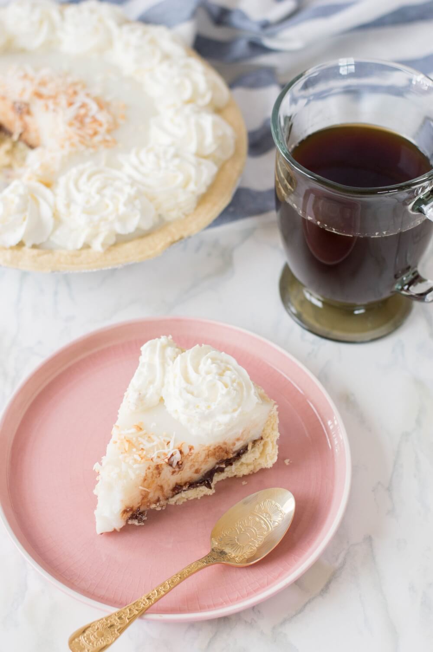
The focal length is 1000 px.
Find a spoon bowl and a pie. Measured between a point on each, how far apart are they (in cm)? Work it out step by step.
Spoon bowl: at (253, 526), depth: about 49.8 cm
Pie: at (182, 431), depth: about 50.9 cm
Difference across the image: about 5.8 cm
Depth difference = 50.9 - 49.8 = 1.1 cm
Straight-line distance = sqrt(difference across the image^2 + depth difference^2) = sqrt(5.8^2 + 1.1^2) = 5.9 cm
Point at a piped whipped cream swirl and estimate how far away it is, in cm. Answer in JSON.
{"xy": [98, 207], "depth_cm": 59.0}
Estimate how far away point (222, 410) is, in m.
0.503
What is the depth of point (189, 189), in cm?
60.6
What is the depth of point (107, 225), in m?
0.586
